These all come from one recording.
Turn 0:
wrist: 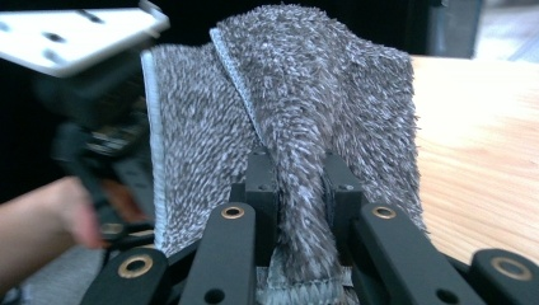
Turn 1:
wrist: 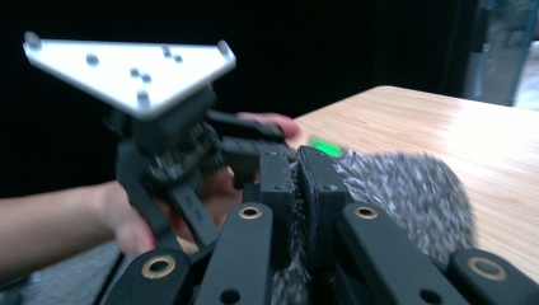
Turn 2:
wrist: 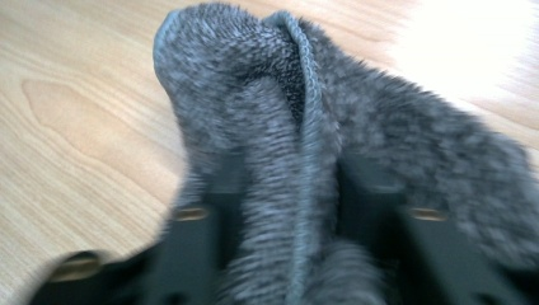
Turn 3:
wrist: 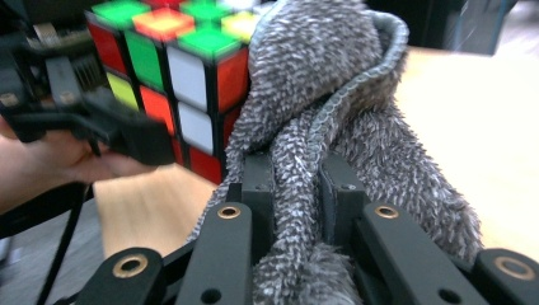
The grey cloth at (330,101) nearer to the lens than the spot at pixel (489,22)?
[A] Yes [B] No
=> [A] Yes
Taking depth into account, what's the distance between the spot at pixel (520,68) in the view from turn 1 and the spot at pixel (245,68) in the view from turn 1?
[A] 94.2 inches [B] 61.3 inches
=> [B] 61.3 inches
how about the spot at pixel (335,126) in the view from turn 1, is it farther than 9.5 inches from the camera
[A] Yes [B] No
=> [A] Yes
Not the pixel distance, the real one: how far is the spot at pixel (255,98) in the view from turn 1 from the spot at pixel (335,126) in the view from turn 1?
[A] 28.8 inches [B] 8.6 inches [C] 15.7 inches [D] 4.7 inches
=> [A] 28.8 inches
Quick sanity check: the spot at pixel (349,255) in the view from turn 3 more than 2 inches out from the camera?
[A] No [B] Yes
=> [B] Yes
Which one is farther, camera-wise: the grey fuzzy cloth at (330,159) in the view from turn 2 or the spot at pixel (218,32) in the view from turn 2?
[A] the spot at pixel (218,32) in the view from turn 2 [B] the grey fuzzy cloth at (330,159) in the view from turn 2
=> [A] the spot at pixel (218,32) in the view from turn 2
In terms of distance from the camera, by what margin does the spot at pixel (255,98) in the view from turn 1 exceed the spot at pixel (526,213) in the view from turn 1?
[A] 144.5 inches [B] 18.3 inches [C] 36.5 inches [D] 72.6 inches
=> [C] 36.5 inches
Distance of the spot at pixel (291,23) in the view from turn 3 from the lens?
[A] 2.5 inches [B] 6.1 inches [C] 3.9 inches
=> [C] 3.9 inches
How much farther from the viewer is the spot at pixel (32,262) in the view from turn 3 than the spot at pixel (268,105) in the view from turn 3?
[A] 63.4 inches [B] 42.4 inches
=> [B] 42.4 inches
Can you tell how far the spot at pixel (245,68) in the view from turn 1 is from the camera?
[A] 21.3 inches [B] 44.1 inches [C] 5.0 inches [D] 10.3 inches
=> [B] 44.1 inches
